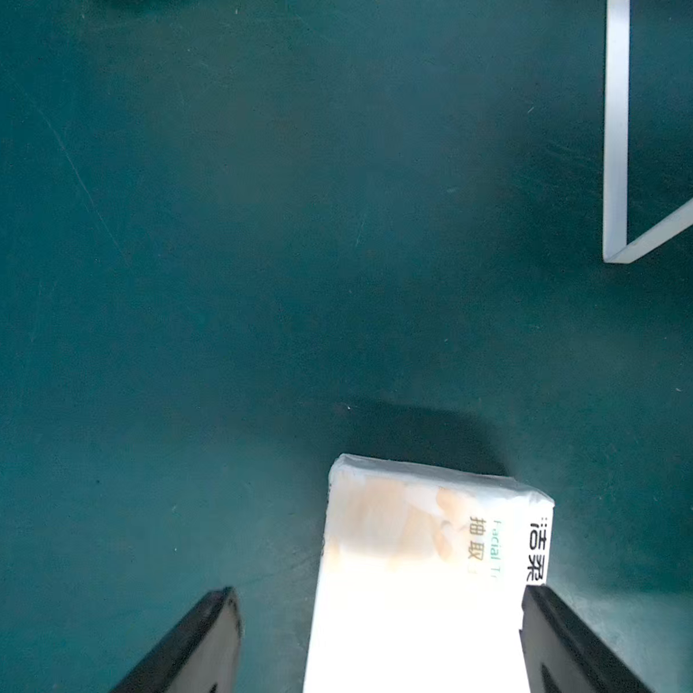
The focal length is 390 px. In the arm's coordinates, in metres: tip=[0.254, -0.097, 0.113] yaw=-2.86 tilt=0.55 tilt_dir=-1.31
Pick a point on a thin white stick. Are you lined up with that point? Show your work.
Thin white stick: pixel (617, 49)
Where the gripper would land: (377, 522)
Offset right in the image ≈ 0.128 m
Offset up in the image ≈ 0.216 m
Image right, in the arm's axes = (cos(yaw), sin(yaw)) = (cos(-2.86), sin(-2.86)) = (-0.961, -0.278)
Image up, in the arm's axes = (-sin(yaw), cos(yaw)) = (0.278, -0.961)
Move = offset right × image right + offset up × image up = 0.128 × (-0.961, -0.278) + 0.216 × (0.278, -0.961) = (-0.063, -0.243) m
Target = tip + move = (0.254, -0.097) + (-0.063, -0.243) = (0.191, -0.340) m
Distance to move = √((-0.063)² + (-0.243)²) = 0.251 m
Lined up (within 0.02 m)? 0.251 ≥ 0.02, so no
